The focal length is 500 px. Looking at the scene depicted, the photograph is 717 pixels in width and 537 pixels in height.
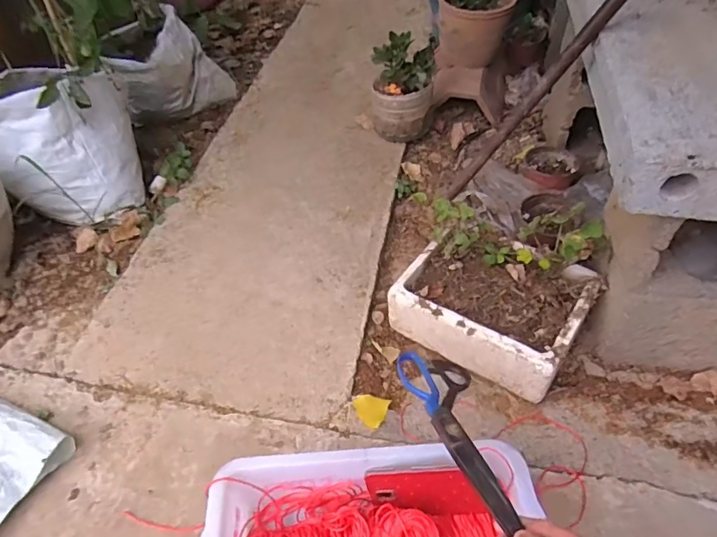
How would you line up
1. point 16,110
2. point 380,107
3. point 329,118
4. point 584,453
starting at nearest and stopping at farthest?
point 584,453 → point 16,110 → point 380,107 → point 329,118

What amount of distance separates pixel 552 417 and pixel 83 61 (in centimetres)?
118.8

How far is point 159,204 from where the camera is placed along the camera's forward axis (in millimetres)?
1210

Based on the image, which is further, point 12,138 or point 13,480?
point 12,138

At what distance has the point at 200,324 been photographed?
961 millimetres

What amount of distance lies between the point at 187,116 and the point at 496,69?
0.99 m

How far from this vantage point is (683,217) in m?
0.63

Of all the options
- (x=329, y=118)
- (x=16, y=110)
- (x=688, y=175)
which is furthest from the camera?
(x=329, y=118)

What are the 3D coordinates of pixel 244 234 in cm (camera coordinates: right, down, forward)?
(-26.1, -7.9, 113.0)

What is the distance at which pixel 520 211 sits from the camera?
110.2 cm

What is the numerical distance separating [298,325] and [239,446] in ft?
0.83

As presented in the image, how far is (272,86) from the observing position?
1.56 metres

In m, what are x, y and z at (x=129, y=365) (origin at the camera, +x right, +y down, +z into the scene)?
(-0.423, 0.179, 0.904)

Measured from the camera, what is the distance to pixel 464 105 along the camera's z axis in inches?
58.49

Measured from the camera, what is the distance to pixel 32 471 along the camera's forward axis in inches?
29.07

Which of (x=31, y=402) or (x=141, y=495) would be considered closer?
(x=141, y=495)

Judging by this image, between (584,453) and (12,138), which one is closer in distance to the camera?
(584,453)

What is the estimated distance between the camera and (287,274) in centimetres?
104.4

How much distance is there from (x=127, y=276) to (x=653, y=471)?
102.7 cm

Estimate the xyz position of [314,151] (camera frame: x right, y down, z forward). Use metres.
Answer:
(-0.119, -0.316, 1.336)

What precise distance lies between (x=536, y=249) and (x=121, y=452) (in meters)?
0.80

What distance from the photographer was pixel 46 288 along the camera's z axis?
3.390 ft

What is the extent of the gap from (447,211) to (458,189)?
24.8 cm
